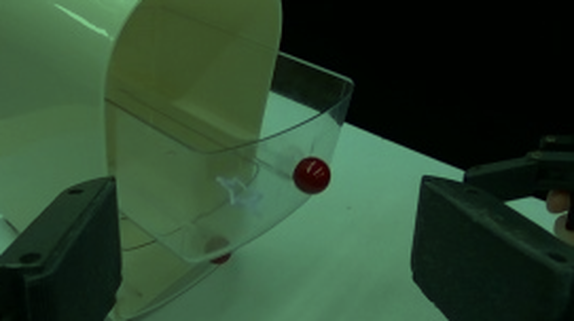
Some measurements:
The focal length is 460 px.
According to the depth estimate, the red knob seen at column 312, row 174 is 20.8 cm from the camera.
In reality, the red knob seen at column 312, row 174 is 1.6 cm wide.
